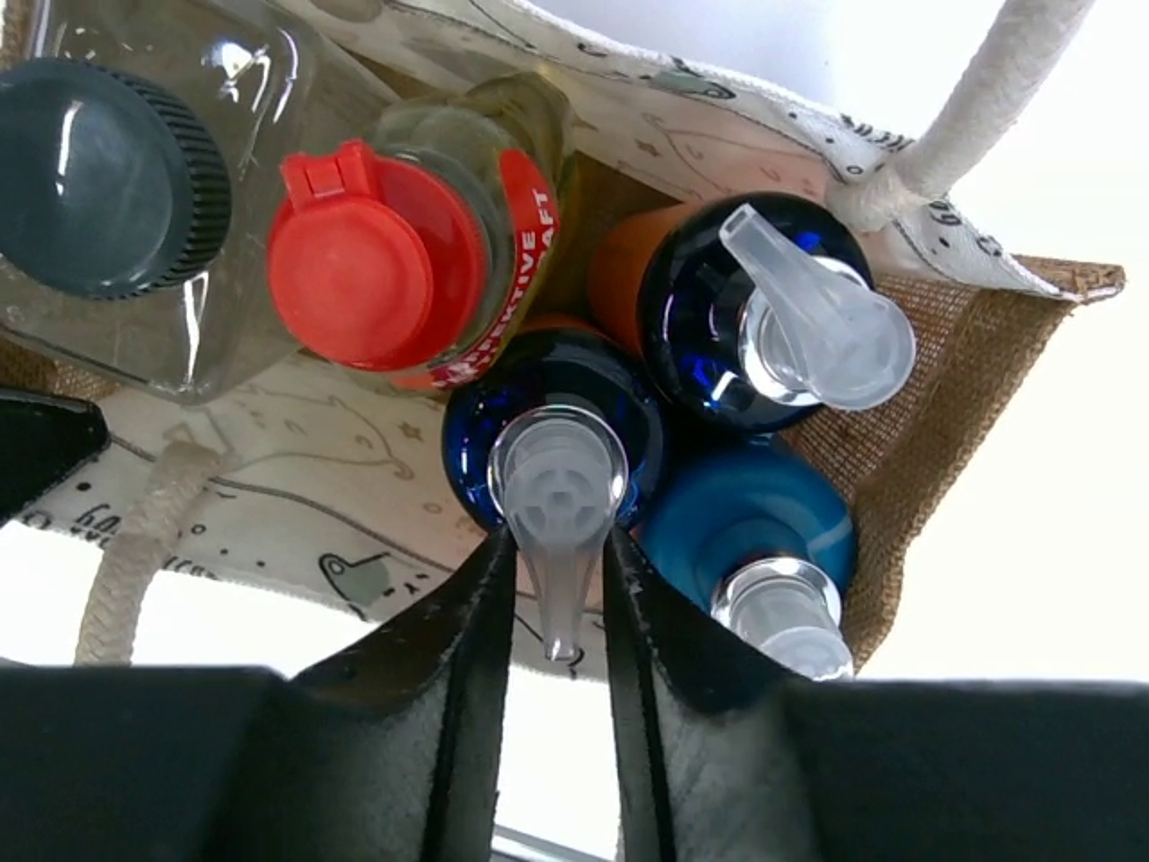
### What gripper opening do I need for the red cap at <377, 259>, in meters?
Looks like 0.031 meters.

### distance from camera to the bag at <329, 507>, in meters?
Depth: 0.186 meters.

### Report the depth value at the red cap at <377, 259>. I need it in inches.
Around 3.5 inches.

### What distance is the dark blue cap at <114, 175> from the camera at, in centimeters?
The dark blue cap at <114, 175> sits about 10.4 centimeters away.

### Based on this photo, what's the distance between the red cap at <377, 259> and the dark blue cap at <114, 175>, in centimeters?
Looks like 5.0 centimeters.

